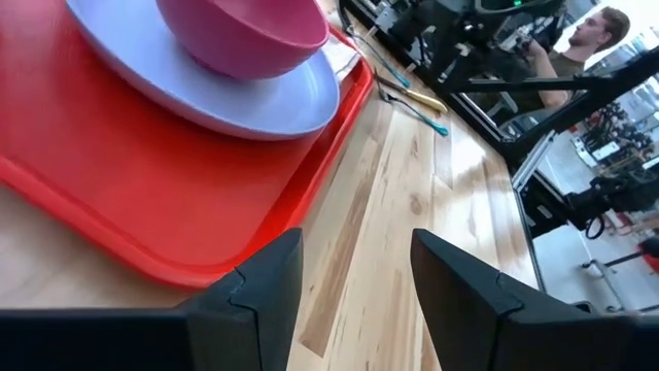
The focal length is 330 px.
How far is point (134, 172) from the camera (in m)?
0.21
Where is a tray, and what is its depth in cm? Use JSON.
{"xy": [181, 195], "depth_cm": 21.7}
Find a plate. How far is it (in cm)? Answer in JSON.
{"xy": [278, 108], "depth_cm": 32.1}
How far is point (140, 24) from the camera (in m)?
0.28
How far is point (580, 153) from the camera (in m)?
4.48
